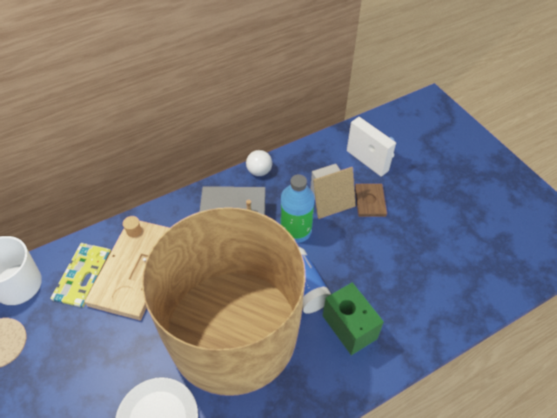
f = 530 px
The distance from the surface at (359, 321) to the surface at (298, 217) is 232 mm.
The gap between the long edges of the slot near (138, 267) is 16 mm.
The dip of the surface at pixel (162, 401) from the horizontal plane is 0°.
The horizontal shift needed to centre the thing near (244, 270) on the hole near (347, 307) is 204 mm.
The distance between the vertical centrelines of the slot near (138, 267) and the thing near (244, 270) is 225 mm.
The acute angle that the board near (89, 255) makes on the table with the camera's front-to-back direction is 13°.
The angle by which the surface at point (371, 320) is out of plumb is 90°.
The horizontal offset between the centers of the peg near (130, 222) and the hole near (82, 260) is 113 mm.
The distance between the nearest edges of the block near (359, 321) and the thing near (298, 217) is 158 mm.
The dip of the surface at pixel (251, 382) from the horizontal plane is 87°.
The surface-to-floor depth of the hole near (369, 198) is 7 mm.
